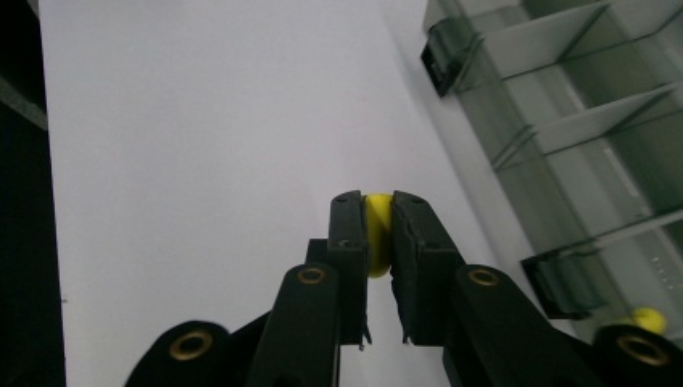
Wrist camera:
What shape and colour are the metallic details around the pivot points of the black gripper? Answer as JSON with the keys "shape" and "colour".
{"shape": "ring", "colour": "gold"}
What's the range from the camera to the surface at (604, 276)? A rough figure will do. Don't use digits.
one hundred twenty millimetres
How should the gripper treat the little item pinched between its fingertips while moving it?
hold it gently but firmly so it doesn't slip
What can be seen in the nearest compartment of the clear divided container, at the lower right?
a small yellow roundish object
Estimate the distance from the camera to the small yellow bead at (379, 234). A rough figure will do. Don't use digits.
eighty-nine millimetres
